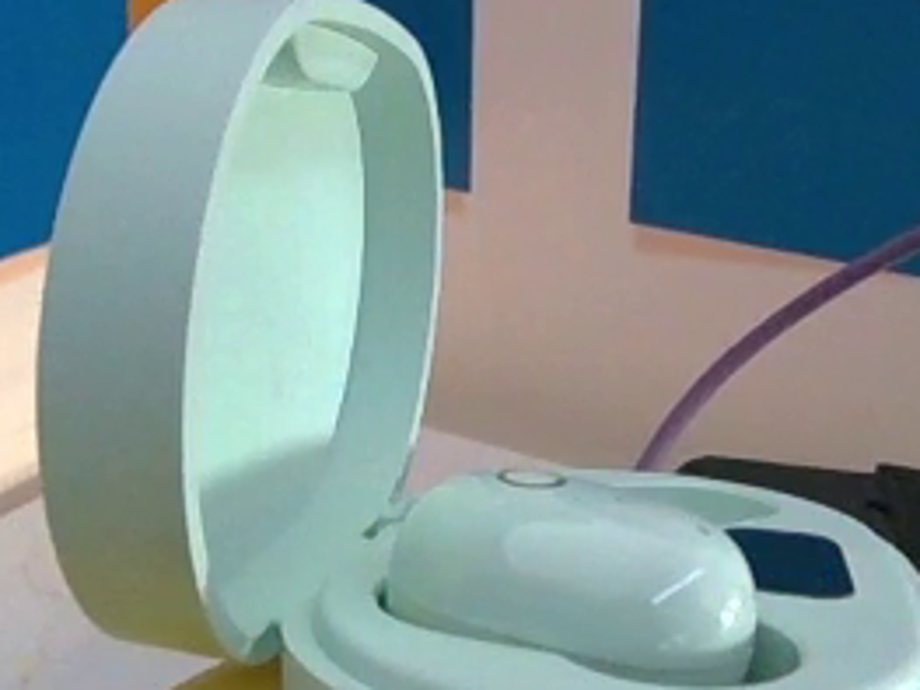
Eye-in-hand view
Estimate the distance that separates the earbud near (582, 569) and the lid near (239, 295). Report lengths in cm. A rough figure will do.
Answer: Approx. 3 cm
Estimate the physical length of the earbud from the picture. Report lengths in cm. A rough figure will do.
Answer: Approx. 2 cm
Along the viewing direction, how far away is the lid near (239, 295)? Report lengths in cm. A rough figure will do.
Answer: Approx. 9 cm
